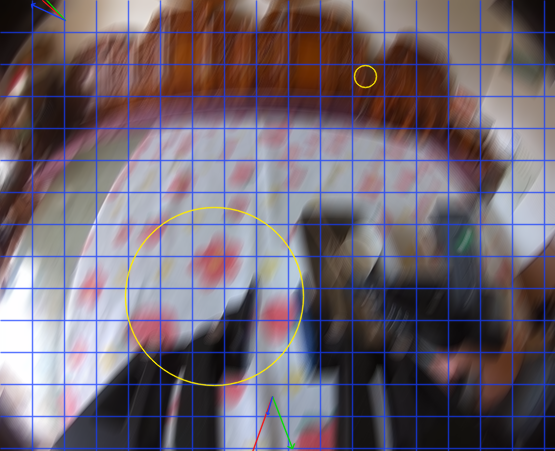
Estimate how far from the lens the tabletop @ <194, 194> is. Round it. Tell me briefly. Maybe 36 cm.
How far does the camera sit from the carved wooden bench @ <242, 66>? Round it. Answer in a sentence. The carved wooden bench @ <242, 66> sits about 90 cm away.
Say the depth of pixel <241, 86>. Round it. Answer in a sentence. It's 99 cm away.
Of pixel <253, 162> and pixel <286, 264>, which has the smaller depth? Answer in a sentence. The nearer one is pixel <286, 264>.
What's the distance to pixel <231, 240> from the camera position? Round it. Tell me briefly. Looks like 31 cm.
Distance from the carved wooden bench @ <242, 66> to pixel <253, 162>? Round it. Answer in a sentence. That's roughly 94 cm.
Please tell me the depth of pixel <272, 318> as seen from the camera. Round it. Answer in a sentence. Pixel <272, 318> sits about 25 cm away.
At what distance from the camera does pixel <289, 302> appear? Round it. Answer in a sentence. I'd estimate 26 cm.
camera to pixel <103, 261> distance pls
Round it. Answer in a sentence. It's roughly 26 cm from the lens.
